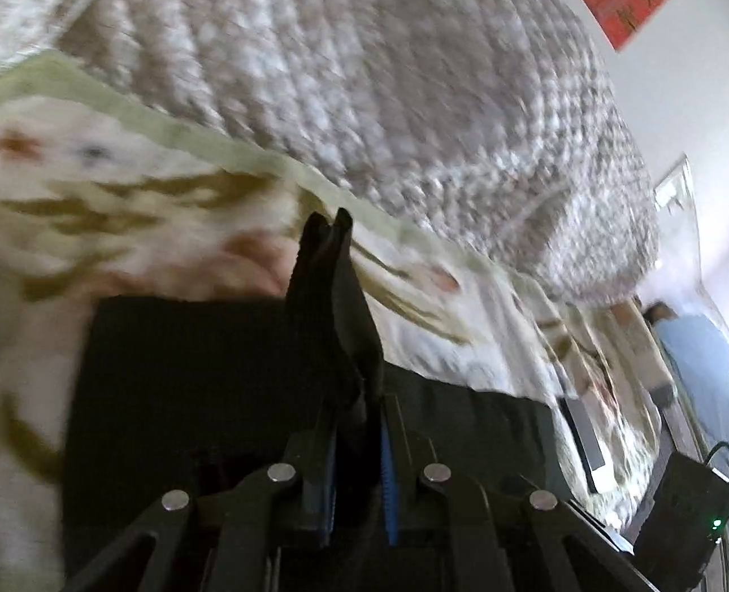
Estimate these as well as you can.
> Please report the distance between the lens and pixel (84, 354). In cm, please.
Its depth is about 13.8 cm.
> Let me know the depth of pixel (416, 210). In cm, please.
About 54.4 cm from the camera.
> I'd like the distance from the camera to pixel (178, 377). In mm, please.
It's roughly 159 mm from the lens.
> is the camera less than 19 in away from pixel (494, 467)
Yes.
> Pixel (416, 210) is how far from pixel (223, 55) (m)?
Straight line: 0.370 m.
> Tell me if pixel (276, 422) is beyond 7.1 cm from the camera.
Yes.
